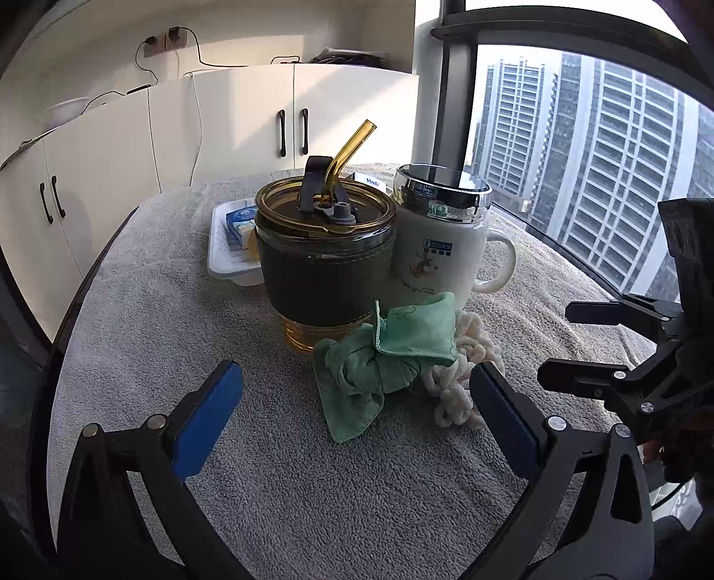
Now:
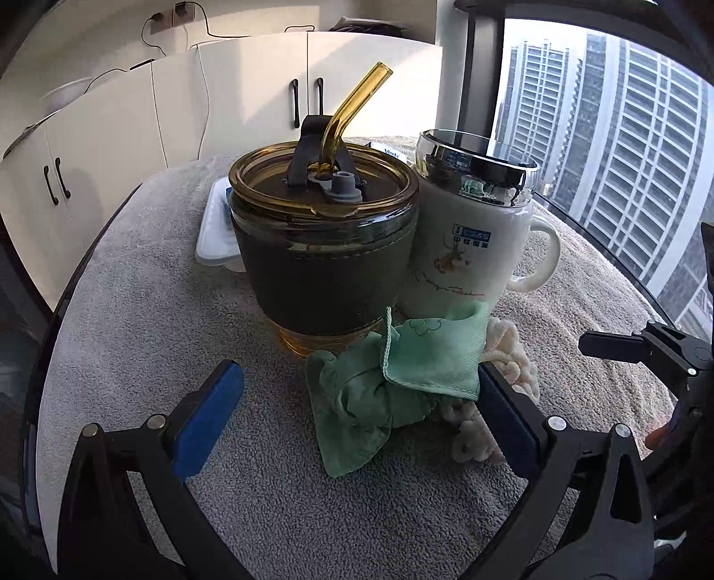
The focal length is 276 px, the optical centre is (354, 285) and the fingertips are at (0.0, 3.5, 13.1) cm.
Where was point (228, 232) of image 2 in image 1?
[232, 252]
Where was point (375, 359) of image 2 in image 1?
[368, 338]
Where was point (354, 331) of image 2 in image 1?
[350, 322]
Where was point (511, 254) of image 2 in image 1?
[471, 260]
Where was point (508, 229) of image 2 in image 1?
[467, 240]
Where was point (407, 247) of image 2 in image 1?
[388, 258]
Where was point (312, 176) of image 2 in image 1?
[316, 204]
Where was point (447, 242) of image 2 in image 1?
[419, 253]
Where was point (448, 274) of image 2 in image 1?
[421, 278]
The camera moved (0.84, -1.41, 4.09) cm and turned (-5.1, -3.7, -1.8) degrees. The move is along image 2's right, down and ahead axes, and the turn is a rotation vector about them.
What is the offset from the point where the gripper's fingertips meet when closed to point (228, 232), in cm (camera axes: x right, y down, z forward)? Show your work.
In image 1: (232, 252)
Lens distortion: small
Corrected for the turn = (232, 252) rotated by (5.1, 3.7, 1.8) degrees = (253, 224)
Disparity in x = 253 - 228 = 25 px
Pixels from centre = 253 - 354 = -101 px
Depth = (focal length × move right - pixels from centre × move ahead) / disparity = (276 × 0.84 - (-101) × 4.09) / 25 = (231.84 - (-413.09)) / 25 = 644.93 / 25 = 25.8 cm
Right of the camera ≈ -12.9 cm
Down from the camera ≈ -5.5 cm
Offset = (right, down, depth) - fingertips = (-12.9, -5.5, 25.8) - (0.0, 3.5, 13.1) = (-12.9, -9.0, 12.7) cm
Would closing now pinch that exact spot? no
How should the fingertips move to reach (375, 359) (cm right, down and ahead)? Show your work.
In image 1: (368, 338)
Lens distortion: small
Corrected for the turn = (368, 338) rotated by (5.1, 3.7, 1.8) degrees = (384, 314)
Disparity in y = 314 - 359 = -45 px
Pixels from centre = 314 - 285 = 29 px
Depth = (focal length × move down - pixels from centre × move ahead) / disparity = (276 × (-1.41) - 29 × 4.09) / (-45) = (-389.16 - 118.61) / (-45) = -507.77 / (-45) = 11.3 cm
Right of the camera = (x - centre x) × depth / focal length = (375 - 354) × 11.3 / 276 = 0.9 cm
Down from the camera = (y - centre y) × depth / focal length = (359 - 285) × 11.3 / 276 = 3.0 cm
Offset = (right, down, depth) - fingertips = (0.9, 3.0, 11.3) - (0.0, 3.5, 13.1) = (0.9, -0.5, -1.8) cm
Would closing now pinch that exact spot? yes
